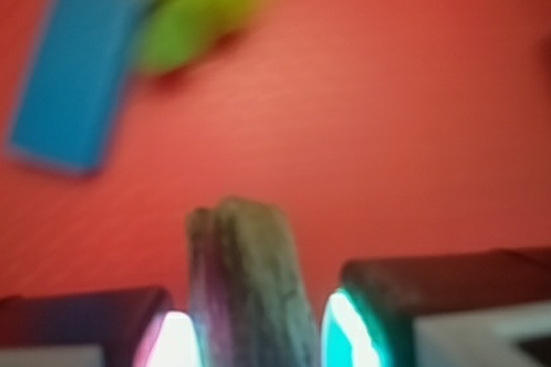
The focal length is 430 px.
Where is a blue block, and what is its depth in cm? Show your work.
Position in the image: (73, 86)
Edge pixels: (34, 57), (124, 83)
Apparent size = sqrt((124 - 34)^2 + (83 - 57)^2) = 94 px
Actual size ≈ 2.8 cm
Distance from the camera = focal length * actual size / apparent size = 430 * 2.8 / 94 = 12.8 cm
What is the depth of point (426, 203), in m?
0.159
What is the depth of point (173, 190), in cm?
15.0
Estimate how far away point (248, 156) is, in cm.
15.2
